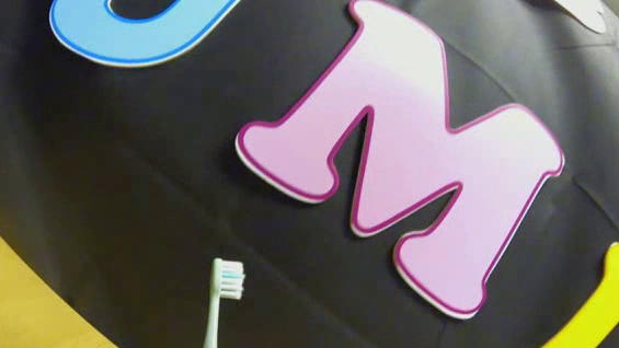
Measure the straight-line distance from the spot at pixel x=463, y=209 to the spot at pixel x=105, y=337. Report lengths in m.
0.517 m
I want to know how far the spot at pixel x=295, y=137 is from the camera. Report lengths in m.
0.373 m
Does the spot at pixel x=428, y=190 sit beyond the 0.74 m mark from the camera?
No
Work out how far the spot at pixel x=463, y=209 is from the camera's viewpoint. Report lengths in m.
0.374 m
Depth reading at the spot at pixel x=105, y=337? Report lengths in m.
0.390 m
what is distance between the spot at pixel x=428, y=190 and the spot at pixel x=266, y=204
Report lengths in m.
0.180 m
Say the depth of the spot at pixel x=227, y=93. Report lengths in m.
0.375 m
